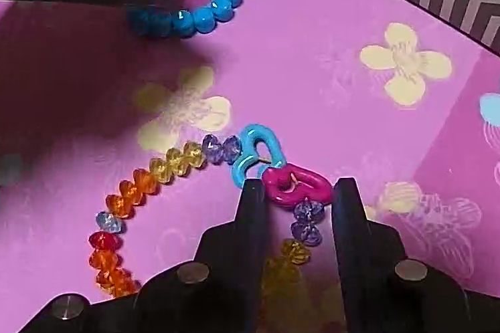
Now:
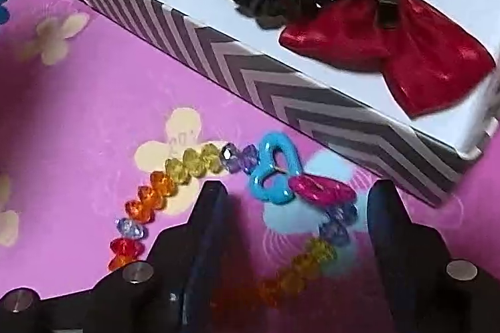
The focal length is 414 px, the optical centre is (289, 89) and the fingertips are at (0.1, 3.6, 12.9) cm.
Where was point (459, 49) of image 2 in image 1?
out of view
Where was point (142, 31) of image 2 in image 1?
out of view
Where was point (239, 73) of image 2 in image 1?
out of view
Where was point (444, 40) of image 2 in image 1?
out of view
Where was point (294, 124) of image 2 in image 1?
[497, 45]
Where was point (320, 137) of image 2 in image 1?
out of view
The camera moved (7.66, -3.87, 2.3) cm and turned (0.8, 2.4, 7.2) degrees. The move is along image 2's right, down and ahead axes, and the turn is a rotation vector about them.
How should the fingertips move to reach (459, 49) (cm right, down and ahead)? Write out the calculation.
Match in image 1: out of view, so can't triangulate
Depth ≈ 14.4 cm
Right of the camera ≈ 6.3 cm
Down from the camera ≈ -1.5 cm
From the fingertips = (right, down, depth) - fingertips = (6.3, -1.5, 14.4) - (0.1, 3.6, 12.9) = (6.2, -5.1, 1.5) cm
Would closing now pinch that exact spot? no
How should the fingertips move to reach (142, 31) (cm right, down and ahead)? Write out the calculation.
Match in image 1: out of view, so can't triangulate
Depth ≈ 16.5 cm
Right of the camera ≈ -6.2 cm
Down from the camera ≈ -2.5 cm
From the fingertips = (right, down, depth) - fingertips = (-6.2, -2.5, 16.5) - (0.1, 3.6, 12.9) = (-6.3, -6.1, 3.6) cm
Would closing now pinch that exact spot? no
